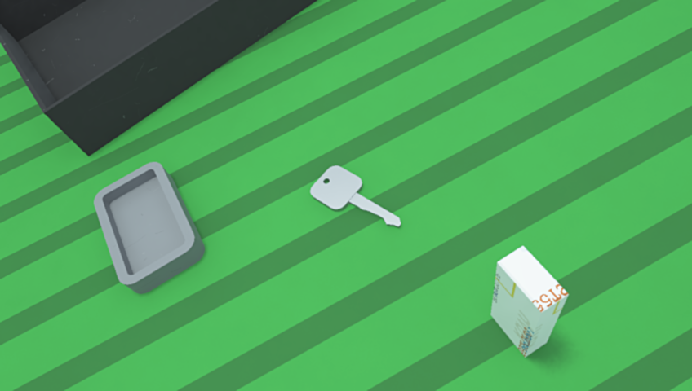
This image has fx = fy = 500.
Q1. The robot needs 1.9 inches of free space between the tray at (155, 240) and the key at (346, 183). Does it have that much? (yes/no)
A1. yes

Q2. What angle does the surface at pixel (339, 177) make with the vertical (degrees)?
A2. 90

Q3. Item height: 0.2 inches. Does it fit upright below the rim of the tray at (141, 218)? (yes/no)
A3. yes

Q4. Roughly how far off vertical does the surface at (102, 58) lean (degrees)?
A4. 90

